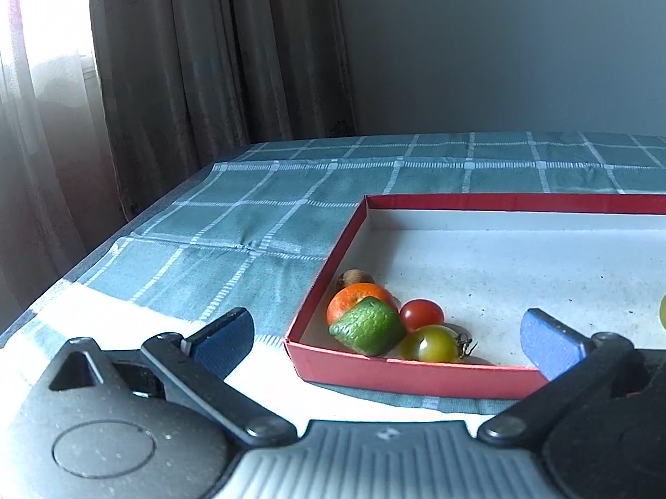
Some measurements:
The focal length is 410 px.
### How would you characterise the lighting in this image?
Bright light from the left overexposes part of the tablecloth, while the background is dimmer.

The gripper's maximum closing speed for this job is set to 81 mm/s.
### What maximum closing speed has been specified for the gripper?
81 mm/s

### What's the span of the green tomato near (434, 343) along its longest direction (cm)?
3.1

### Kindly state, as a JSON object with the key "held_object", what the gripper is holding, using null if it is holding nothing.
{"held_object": null}

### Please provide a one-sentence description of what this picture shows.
A two-fingered gripper faces a table covered with a checked cloth, on which a shallow red-edged box with a pale interior contains several small, colourful fruit or vegetable items.

